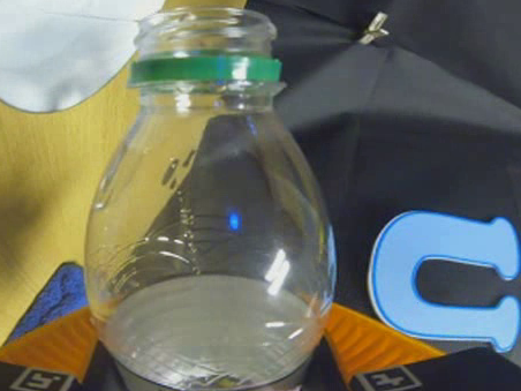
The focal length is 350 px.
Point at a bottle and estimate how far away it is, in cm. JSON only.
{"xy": [206, 223], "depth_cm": 7.9}
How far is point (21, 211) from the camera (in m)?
0.185
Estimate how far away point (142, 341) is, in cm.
8.2
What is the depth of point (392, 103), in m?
0.538
